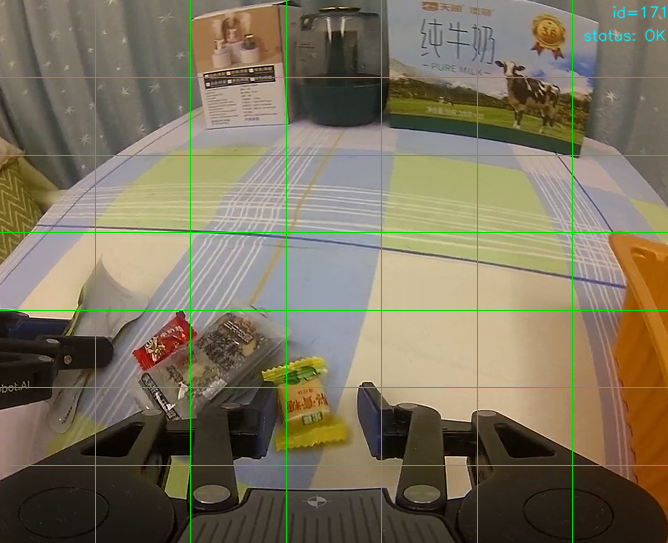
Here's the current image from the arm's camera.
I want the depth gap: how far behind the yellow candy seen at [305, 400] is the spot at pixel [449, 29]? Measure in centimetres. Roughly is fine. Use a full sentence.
Relative to the yellow candy seen at [305, 400], the spot at pixel [449, 29] is further back by 19 cm.
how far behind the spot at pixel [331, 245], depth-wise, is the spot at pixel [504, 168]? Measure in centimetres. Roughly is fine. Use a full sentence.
Compared with the spot at pixel [331, 245], the spot at pixel [504, 168] is farther from the lens by 9 cm.
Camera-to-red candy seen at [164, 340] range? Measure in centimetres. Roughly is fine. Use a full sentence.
Relative to the camera, the red candy seen at [164, 340] sits at a depth of 18 cm.
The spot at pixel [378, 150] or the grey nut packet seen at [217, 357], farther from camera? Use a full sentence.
Comparing the spot at pixel [378, 150] with the grey nut packet seen at [217, 357], the object at greater depth is the spot at pixel [378, 150].
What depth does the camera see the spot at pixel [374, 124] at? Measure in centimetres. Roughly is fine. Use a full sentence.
Along the camera's viewing axis, the spot at pixel [374, 124] is 46 cm out.
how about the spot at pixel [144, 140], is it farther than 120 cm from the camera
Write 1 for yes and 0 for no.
0
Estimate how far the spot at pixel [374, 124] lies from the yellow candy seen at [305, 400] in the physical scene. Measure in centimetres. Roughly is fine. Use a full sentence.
Taking depth into account, the yellow candy seen at [305, 400] and the spot at pixel [374, 124] are 41 cm apart.
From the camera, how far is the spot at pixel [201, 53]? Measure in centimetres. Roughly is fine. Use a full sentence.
Relative to the camera, the spot at pixel [201, 53] sits at a depth of 42 cm.
